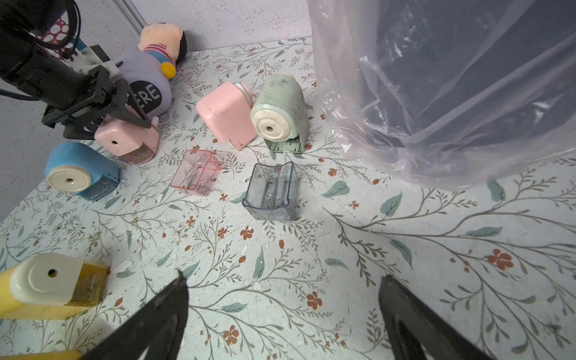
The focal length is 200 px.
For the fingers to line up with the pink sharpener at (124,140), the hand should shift 28 cm left.
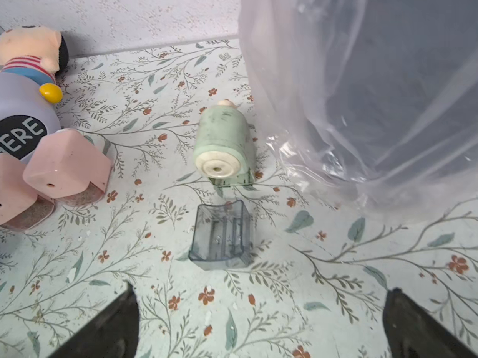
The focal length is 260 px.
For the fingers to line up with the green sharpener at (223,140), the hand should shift 4 cm left.
